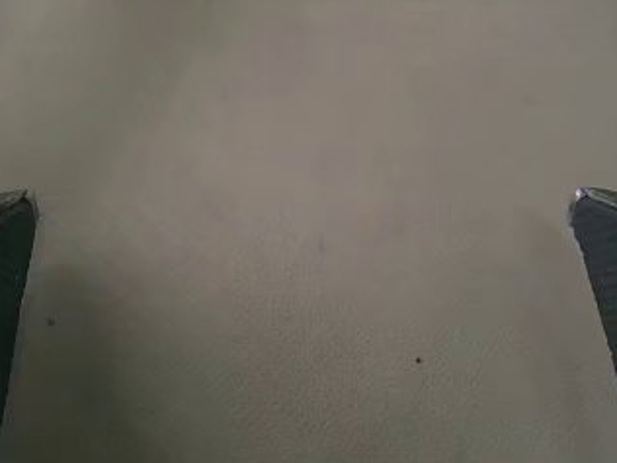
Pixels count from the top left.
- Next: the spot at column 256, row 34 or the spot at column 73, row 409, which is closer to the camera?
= spot at column 73, row 409
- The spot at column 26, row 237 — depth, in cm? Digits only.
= 9.3
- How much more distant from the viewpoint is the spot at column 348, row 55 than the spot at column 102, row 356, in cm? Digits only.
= 3.9
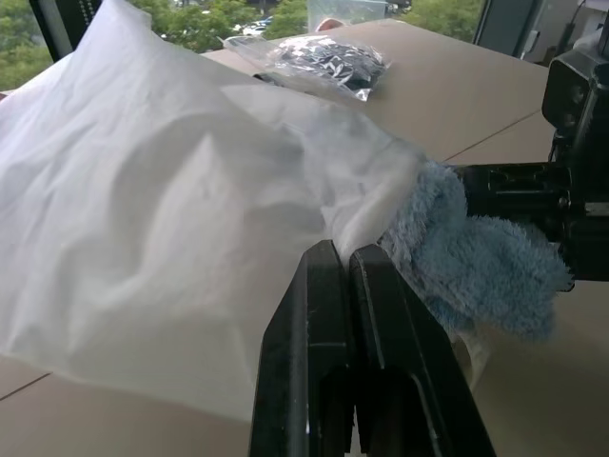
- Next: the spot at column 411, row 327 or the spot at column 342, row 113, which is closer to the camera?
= spot at column 411, row 327
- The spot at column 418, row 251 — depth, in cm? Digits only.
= 10.8
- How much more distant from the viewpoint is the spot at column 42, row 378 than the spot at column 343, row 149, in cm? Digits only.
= 5.2
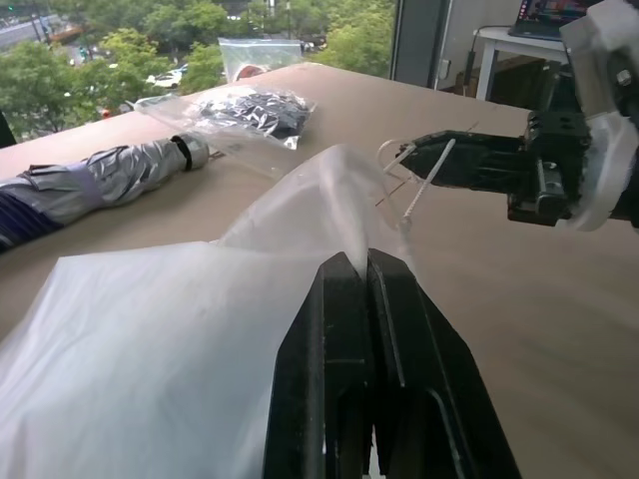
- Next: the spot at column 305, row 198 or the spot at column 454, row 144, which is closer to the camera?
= spot at column 305, row 198
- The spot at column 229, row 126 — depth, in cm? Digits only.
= 45.3
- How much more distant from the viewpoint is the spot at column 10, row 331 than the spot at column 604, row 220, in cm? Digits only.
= 3.8
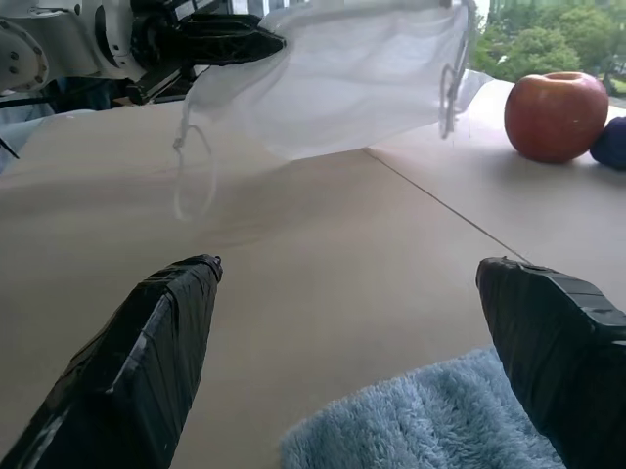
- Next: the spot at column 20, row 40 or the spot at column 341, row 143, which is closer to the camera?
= spot at column 20, row 40
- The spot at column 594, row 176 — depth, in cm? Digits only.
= 34.3
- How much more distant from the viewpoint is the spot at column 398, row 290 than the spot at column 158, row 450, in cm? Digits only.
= 16.8
